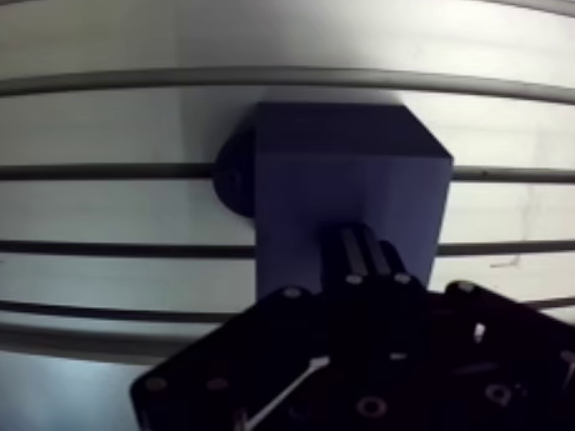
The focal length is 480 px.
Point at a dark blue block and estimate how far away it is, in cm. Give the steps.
Pixel: (354, 165)
Endpoints: (255, 200), (445, 198)
Apparent span = sqrt((445 - 255)^2 + (200 - 198)^2) = 190 px
Physical span: about 7.4 cm
Depth = focal length * physical span / apparent span = 480 * 7.4 / 190 = 18.7 cm
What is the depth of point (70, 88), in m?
0.230
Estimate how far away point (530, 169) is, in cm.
25.6
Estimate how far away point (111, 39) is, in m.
0.215
